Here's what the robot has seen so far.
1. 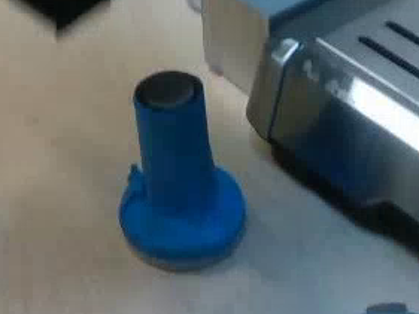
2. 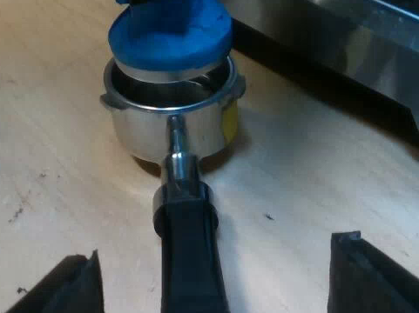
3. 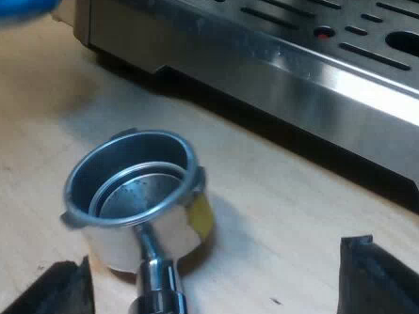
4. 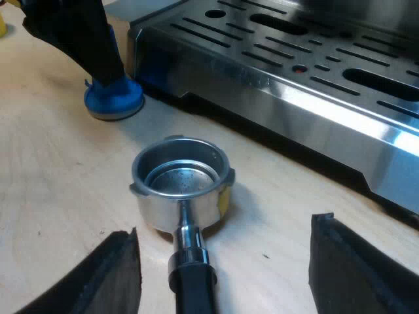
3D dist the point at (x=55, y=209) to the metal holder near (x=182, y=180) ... 9 centimetres
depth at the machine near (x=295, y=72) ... 29 centimetres
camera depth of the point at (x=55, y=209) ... 27 centimetres
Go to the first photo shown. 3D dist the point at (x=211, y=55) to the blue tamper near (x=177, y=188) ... 12 centimetres
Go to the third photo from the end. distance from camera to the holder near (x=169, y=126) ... 22 centimetres
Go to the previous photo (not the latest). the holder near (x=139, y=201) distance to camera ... 26 centimetres
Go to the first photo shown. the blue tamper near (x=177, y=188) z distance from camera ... 34 centimetres
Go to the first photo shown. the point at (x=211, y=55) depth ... 45 centimetres
